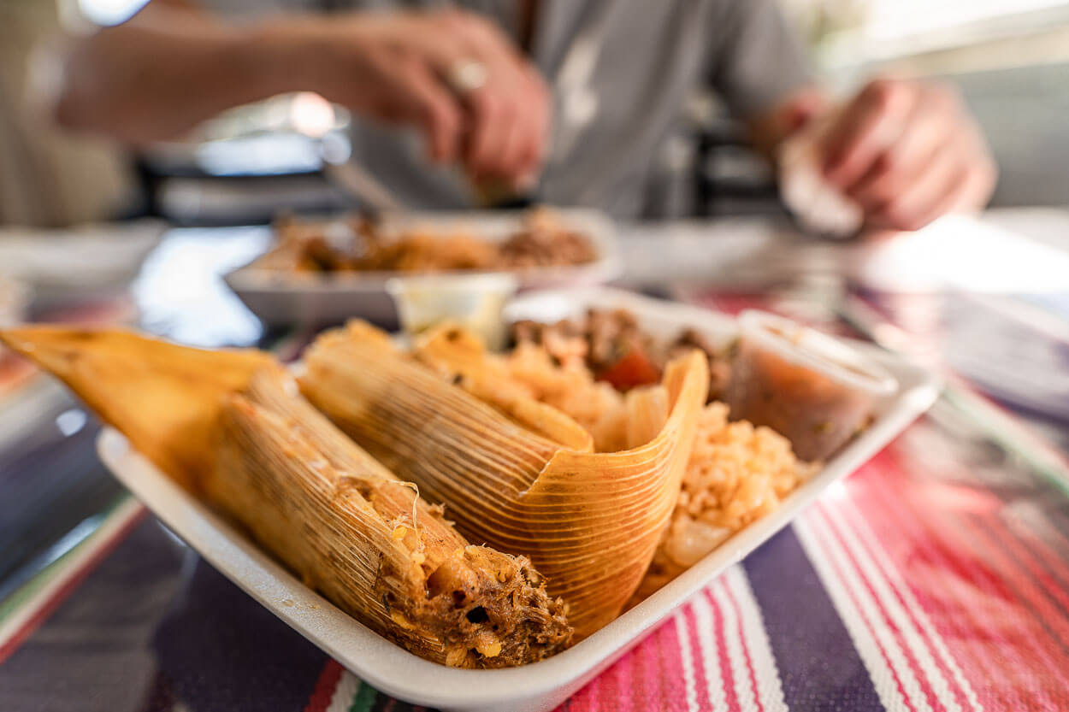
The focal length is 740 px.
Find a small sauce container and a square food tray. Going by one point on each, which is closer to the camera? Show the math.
Small sauce container: at (802, 384), depth ~ 24.1 cm
Square food tray: at (371, 285), depth ~ 40.5 cm
Comparison: 24.1 < 40.5
Answer: small sauce container
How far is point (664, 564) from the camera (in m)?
0.201
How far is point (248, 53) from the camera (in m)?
0.507
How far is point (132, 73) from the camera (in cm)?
55.9
